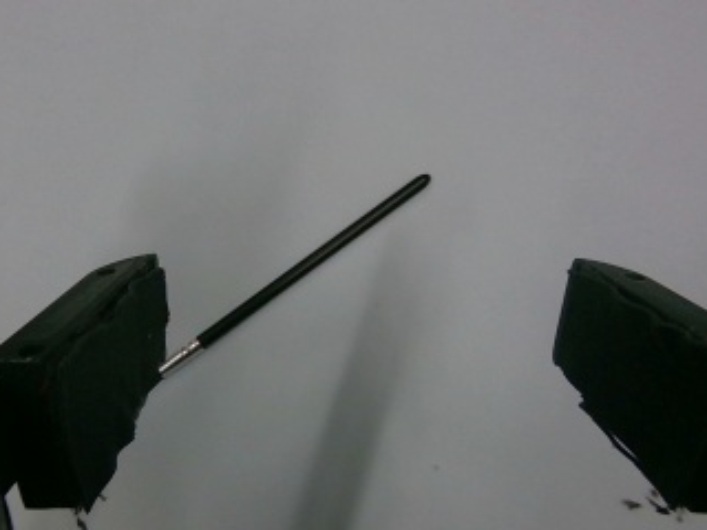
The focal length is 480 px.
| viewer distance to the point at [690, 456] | 2.7 inches |
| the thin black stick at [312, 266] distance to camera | 7.6 inches |
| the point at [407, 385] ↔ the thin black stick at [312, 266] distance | 2.3 inches |
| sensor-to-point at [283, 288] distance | 7.5 inches |
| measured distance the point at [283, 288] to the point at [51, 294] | 3.8 inches |
